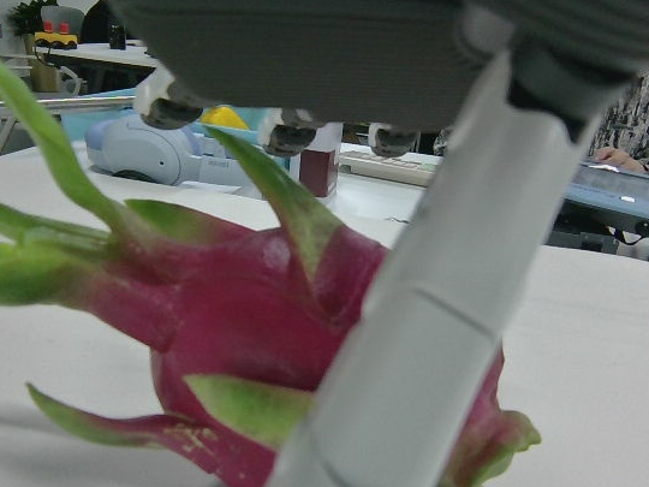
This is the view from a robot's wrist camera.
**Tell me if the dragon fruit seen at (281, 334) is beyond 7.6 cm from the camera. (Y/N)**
Y

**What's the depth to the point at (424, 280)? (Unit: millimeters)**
66 mm

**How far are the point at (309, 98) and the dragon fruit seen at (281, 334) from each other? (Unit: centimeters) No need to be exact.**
5 cm

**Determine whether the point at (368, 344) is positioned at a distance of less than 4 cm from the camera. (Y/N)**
N

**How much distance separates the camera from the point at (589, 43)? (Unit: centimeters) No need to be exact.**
6 cm

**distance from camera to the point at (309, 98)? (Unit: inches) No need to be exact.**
4 in

